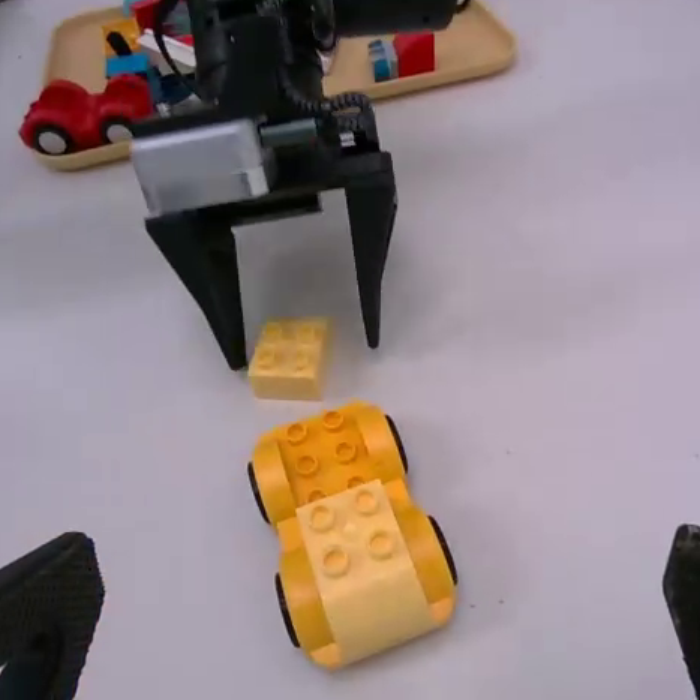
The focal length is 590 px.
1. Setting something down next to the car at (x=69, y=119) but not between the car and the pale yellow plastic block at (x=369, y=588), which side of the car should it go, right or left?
left
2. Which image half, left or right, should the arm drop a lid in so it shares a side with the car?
left
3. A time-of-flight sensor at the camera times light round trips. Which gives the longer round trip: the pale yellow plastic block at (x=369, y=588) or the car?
the car
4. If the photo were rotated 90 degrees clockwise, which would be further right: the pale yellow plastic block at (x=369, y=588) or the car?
the car
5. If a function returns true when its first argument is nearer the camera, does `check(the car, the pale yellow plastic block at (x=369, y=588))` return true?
no
